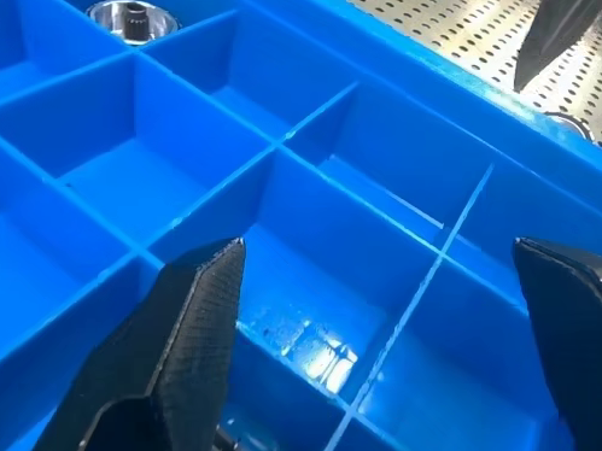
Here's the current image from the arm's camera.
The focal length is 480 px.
Tell me the distance from the viewpoint to the spot at column 80, row 209. [millimetres] Format: JSON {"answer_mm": 111}
I want to know how far the spot at column 47, row 56 is from the camera. [millimetres] Format: JSON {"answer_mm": 172}
What's the depth to the spot at column 338, row 420 (millimetres)? Format: JSON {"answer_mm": 98}
dist the spot at column 47, row 56 to the spot at column 80, row 209 (millimetres)? Format: JSON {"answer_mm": 93}
Range to the spot at column 286, row 45 (millimetres)? Format: JSON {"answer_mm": 174}
Report the depth value at the spot at column 454, row 15. [millimetres] Format: JSON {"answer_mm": 360}
